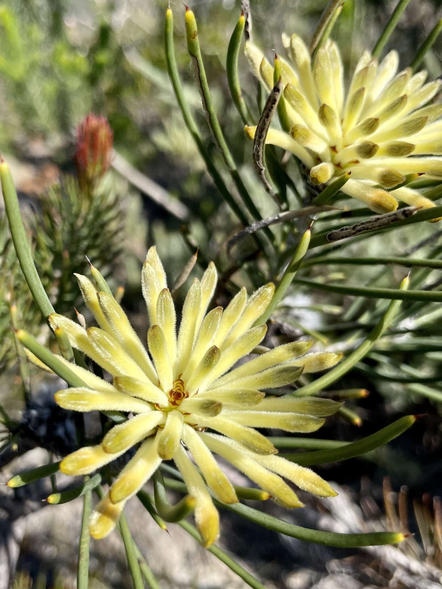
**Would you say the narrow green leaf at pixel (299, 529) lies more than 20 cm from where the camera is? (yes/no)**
No.

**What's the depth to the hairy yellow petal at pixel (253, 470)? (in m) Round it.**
0.07 m.

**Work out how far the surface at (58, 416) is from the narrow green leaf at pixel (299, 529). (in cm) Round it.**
4 cm.

